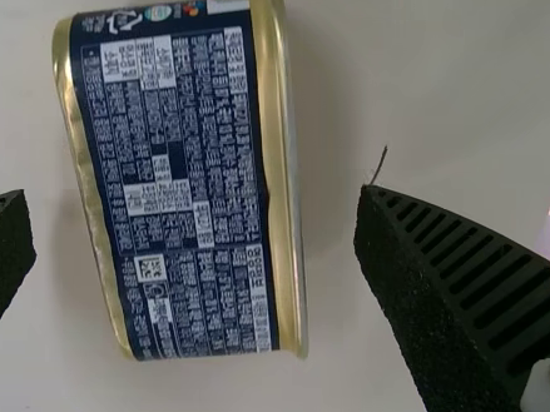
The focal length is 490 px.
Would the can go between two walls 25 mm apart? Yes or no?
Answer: no
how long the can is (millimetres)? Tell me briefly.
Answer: around 87 mm
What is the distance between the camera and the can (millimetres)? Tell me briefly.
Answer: 105 mm.
